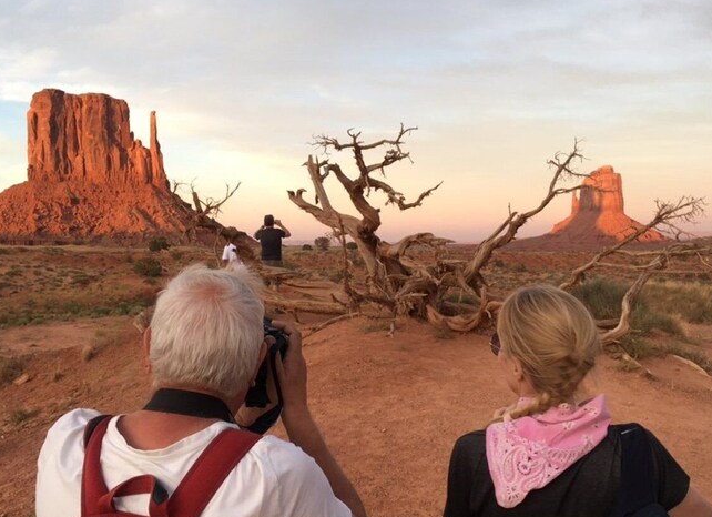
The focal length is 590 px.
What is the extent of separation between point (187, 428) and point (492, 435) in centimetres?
88

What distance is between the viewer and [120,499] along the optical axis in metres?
1.26

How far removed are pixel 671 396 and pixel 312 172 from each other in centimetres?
641

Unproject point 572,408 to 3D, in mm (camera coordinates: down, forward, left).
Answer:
(440, 1753, -632)

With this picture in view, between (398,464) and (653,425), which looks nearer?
(398,464)

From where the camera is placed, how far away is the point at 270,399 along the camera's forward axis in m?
1.81

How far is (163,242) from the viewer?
168 feet

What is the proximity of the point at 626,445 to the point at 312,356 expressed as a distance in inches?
290

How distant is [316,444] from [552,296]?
0.83 metres

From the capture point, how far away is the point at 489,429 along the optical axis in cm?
178

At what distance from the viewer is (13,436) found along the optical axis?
313 inches

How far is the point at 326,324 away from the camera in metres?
9.84

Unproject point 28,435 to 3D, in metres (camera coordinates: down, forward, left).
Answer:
(2.40, 7.86, 4.44)

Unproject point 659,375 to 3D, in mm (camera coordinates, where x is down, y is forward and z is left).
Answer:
(1619, 8339, -4182)

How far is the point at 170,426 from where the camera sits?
4.60 feet

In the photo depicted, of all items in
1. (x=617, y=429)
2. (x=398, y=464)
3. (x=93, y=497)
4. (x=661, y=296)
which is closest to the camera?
(x=93, y=497)

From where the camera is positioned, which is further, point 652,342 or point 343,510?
point 652,342

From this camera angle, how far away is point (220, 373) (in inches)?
59.1

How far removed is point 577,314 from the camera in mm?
1765

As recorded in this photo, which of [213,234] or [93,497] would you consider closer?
[93,497]

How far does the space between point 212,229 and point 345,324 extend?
2759 millimetres

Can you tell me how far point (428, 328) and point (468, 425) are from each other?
3.70 meters

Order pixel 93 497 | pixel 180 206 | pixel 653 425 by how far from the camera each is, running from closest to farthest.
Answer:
pixel 93 497
pixel 653 425
pixel 180 206
